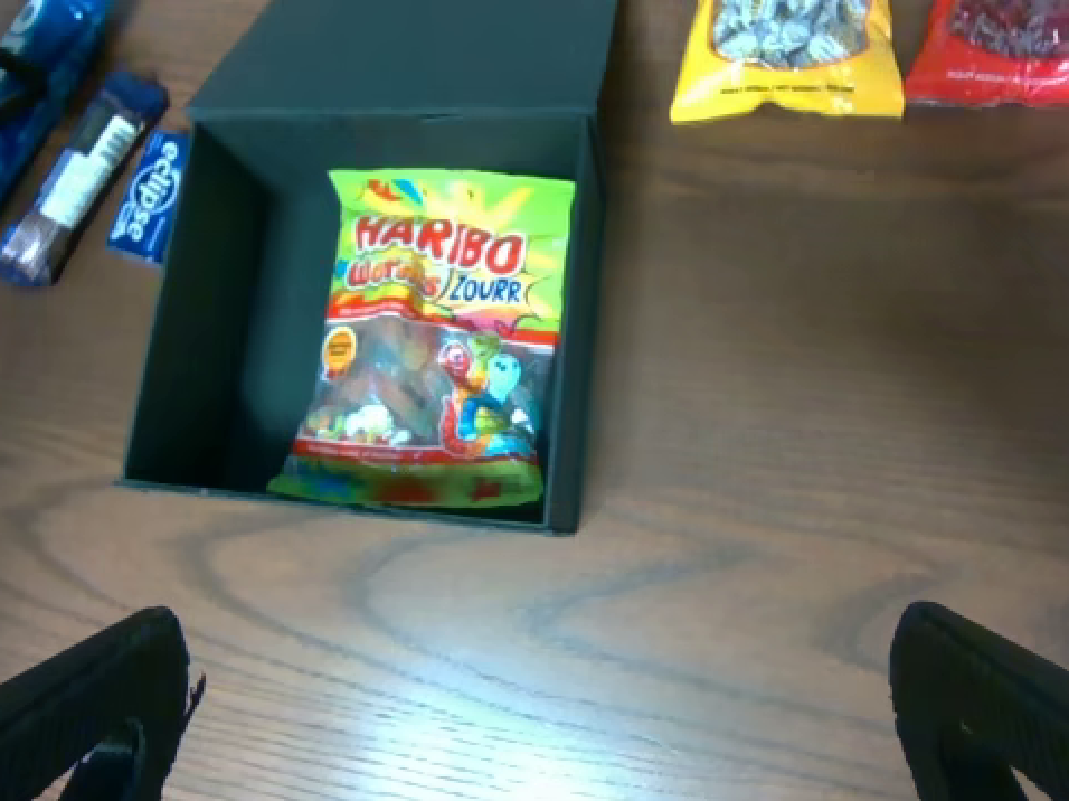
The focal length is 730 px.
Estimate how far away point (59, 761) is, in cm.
7.3
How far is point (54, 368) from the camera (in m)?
0.432
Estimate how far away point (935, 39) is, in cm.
35.1
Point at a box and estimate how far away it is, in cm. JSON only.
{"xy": [388, 81], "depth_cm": 34.2}
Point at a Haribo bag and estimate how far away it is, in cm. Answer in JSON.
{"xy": [1014, 52], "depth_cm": 33.7}
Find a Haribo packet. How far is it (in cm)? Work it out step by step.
Location: (795, 54)
Edges: (685, 61), (895, 61)
Size in pixels = 895 − 685 = 210 px
Real size ≈ 10.1 cm
Depth = focal length × real size / size in pixels = 730 × 10.1 / 210 = 35.1 cm
